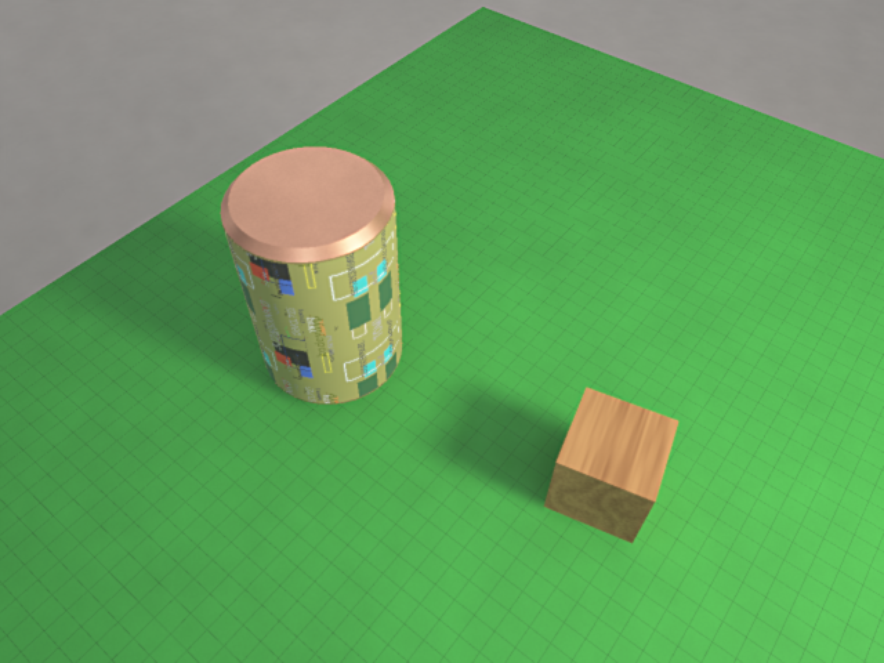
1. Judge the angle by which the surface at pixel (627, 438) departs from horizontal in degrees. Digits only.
0
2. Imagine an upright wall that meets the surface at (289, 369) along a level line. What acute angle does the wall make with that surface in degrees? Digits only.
0
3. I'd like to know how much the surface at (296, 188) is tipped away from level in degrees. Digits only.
0
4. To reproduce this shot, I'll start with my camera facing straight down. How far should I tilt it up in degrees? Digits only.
39
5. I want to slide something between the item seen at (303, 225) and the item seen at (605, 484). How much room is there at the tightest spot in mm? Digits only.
97
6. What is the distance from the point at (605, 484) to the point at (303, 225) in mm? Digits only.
164
